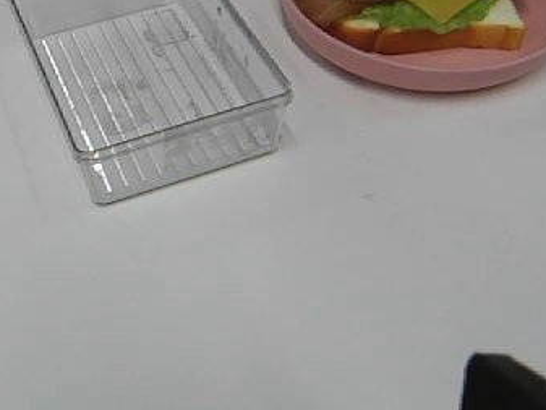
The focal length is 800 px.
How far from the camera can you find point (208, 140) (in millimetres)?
470

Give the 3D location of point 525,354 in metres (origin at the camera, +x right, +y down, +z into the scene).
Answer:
(0.125, 0.074, 0.417)

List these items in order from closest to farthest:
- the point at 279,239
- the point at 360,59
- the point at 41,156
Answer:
the point at 279,239
the point at 41,156
the point at 360,59

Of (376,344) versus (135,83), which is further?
(135,83)

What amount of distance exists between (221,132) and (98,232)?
0.305 feet

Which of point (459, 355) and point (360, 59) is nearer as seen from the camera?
point (459, 355)

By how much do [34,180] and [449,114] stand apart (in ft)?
0.876

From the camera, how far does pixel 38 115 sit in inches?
20.27

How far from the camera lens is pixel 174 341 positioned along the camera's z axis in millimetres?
410

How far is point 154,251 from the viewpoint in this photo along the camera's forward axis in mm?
447

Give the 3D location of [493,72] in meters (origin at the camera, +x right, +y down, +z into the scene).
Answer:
(0.138, -0.084, 0.526)

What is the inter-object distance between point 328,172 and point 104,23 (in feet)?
0.702

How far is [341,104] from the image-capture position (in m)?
0.534

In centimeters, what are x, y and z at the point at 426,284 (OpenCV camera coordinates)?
(8.2, 4.3, 44.2)

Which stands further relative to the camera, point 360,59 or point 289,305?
point 360,59

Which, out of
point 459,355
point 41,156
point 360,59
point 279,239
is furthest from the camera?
point 360,59

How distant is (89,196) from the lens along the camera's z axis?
471 mm

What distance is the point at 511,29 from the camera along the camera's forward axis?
55.5 cm

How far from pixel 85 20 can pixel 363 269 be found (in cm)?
28.6

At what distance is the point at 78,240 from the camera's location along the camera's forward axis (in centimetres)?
45.0

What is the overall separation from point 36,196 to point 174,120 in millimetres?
104

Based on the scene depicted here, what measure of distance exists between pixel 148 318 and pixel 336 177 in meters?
0.148

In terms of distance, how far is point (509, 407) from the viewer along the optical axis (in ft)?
0.353
